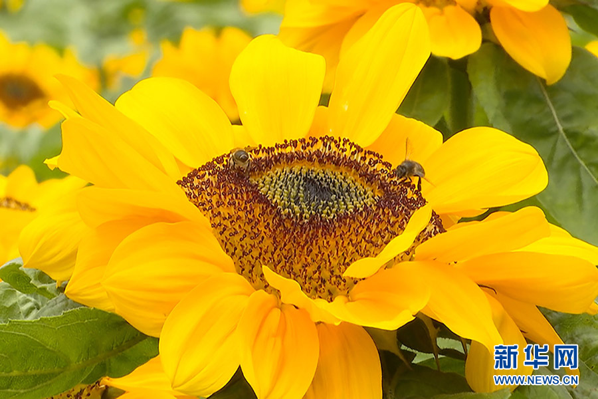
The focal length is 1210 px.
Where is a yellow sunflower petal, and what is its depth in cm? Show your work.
Location: (378, 74)
Endpoints: (343, 135), (416, 6)
Size in pixels = √((416 - 343)² + (135 - 6)²) = 148 px
Actual size ≈ 5.2 cm
Depth = focal length × actual size / size in pixels = 1210 × 5.2 / 148 = 42.5 cm
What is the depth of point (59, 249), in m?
0.38
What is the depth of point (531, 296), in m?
0.37
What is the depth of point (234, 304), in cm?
35.4
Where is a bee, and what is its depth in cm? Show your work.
Location: (410, 167)
Endpoints: (404, 140), (420, 189)
Size in pixels = √((420 - 404)² + (189 - 140)²) = 52 px
Actual size ≈ 1.7 cm
Depth = focal length × actual size / size in pixels = 1210 × 1.7 / 52 = 39.6 cm
